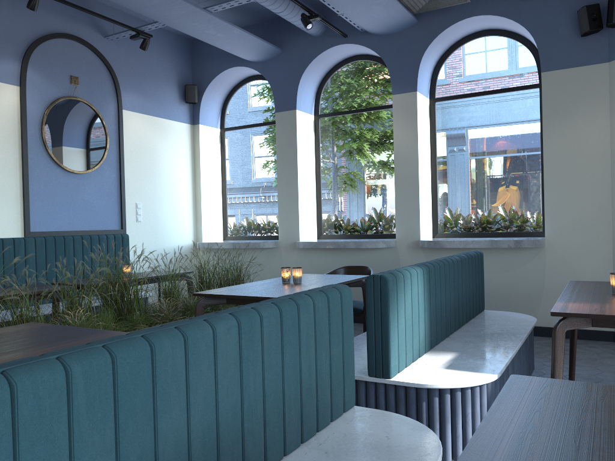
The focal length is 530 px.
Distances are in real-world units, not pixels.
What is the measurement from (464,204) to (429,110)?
1210 mm

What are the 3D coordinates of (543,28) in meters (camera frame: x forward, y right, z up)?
(5.37, 2.38, 2.04)

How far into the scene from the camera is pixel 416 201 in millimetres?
6057

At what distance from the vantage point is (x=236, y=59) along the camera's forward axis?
7260 mm

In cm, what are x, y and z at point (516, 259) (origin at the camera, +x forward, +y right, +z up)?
(554, 217, -30)

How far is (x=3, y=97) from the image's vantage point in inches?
207

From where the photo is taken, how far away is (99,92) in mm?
6250

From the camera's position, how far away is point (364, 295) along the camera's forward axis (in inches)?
178

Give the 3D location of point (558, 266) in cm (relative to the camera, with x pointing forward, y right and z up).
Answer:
(535, 252, -36)

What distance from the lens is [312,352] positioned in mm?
1866

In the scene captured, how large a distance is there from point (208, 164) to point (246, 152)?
59 centimetres

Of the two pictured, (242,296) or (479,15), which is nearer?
(242,296)

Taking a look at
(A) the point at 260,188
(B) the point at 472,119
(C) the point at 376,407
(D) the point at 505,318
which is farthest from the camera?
(A) the point at 260,188

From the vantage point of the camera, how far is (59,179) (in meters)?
5.78

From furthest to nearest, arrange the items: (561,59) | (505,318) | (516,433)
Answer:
(561,59) → (505,318) → (516,433)

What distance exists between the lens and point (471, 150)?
6.23 m

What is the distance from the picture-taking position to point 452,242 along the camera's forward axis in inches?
219

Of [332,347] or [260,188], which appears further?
[260,188]

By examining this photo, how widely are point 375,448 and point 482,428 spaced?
28.2 inches

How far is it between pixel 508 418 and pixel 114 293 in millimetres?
3118

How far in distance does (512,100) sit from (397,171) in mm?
1500

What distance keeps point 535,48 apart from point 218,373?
18.8 feet

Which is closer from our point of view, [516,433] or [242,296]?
[516,433]
